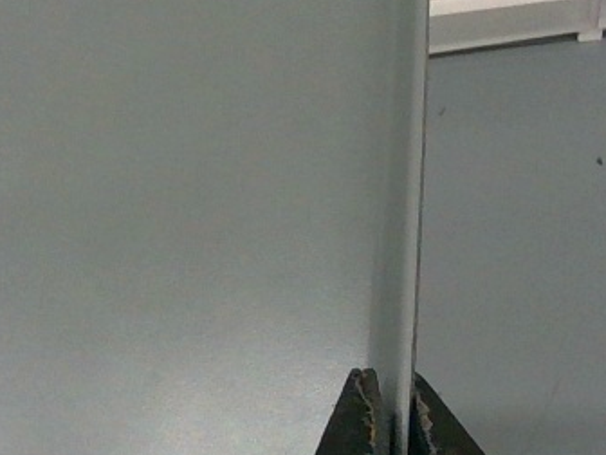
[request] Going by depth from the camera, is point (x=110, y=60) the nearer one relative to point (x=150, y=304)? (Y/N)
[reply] N
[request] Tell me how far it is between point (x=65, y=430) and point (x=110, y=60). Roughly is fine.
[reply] 8 cm
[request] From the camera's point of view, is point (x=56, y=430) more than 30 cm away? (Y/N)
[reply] N
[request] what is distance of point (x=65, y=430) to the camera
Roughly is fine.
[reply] 12 cm
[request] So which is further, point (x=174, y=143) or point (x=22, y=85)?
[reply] point (x=22, y=85)
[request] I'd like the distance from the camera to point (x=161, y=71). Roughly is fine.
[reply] 15 cm
